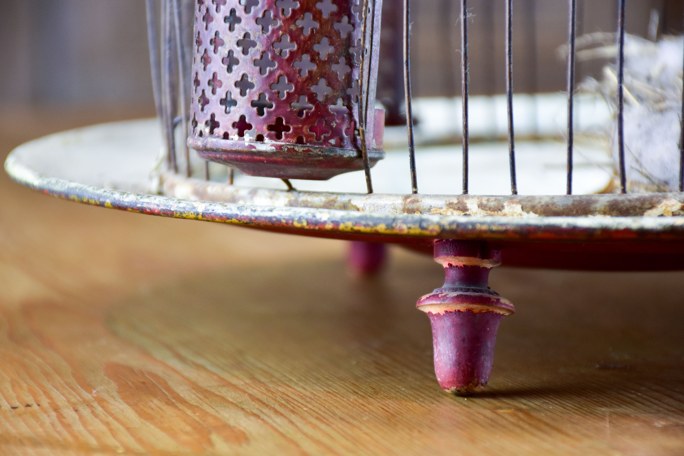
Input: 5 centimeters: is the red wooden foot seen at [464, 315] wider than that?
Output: no
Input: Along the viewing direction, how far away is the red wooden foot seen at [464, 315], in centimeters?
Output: 25.7
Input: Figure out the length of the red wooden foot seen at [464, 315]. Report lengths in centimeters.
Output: 3.8
